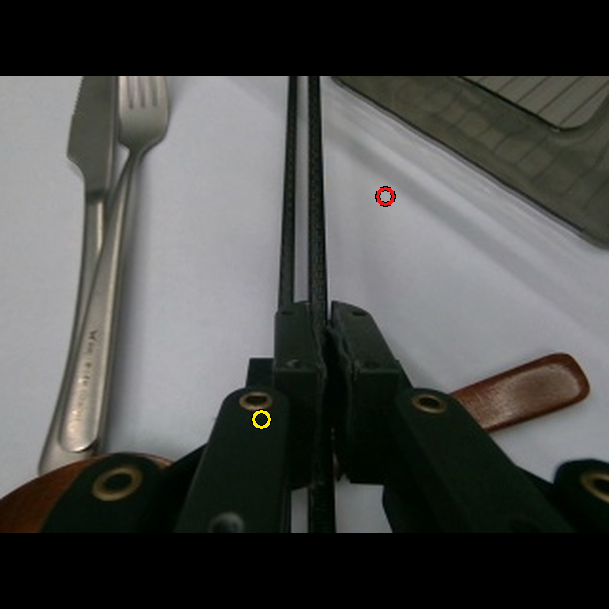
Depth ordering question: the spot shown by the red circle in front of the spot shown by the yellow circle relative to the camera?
no
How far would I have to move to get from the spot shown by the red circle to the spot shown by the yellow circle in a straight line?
124 mm
